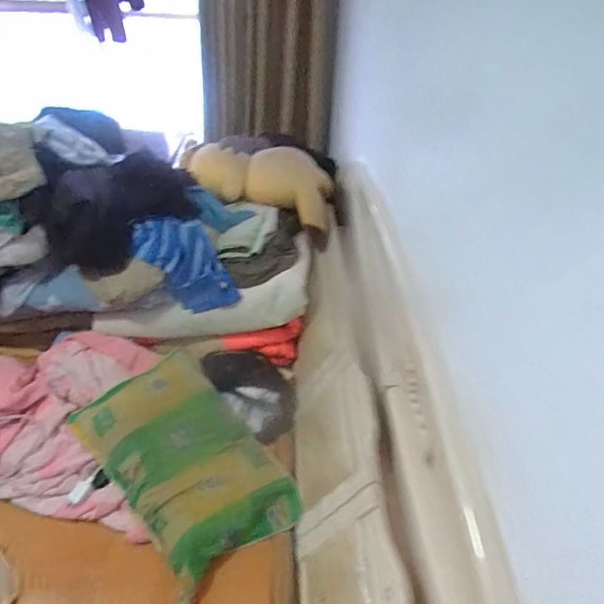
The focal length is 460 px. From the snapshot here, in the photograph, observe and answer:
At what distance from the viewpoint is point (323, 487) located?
1153 millimetres

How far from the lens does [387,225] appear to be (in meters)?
1.862

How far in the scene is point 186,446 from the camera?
4.196 ft

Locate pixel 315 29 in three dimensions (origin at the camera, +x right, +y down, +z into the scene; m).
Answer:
(0.074, -1.465, 2.490)

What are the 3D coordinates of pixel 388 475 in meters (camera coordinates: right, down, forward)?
(0.179, 0.358, 0.956)

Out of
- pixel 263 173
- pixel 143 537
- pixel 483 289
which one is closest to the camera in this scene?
pixel 143 537

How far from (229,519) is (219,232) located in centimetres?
86.6

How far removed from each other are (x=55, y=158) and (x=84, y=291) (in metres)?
0.401

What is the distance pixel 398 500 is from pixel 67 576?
2.768ft

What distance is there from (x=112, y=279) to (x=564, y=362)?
1.690m

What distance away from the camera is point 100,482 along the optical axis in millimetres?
1238

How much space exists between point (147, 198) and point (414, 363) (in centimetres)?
103.1

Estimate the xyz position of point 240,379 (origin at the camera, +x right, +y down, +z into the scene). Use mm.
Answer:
(-204, 258, 1547)

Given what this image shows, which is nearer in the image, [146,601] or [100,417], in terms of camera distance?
[146,601]

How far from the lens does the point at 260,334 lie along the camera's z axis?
153.2cm

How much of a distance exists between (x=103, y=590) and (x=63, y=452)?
36.6cm

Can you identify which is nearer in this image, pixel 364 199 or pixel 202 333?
pixel 202 333

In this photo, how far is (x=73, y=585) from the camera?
1123 millimetres

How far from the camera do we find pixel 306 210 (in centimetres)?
186.0

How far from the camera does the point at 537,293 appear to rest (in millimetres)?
1956

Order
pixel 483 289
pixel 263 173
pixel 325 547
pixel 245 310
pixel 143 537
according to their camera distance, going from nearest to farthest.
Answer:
pixel 325 547
pixel 143 537
pixel 245 310
pixel 263 173
pixel 483 289

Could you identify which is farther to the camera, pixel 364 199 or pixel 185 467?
pixel 364 199

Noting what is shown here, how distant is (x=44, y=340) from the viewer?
158.5 cm
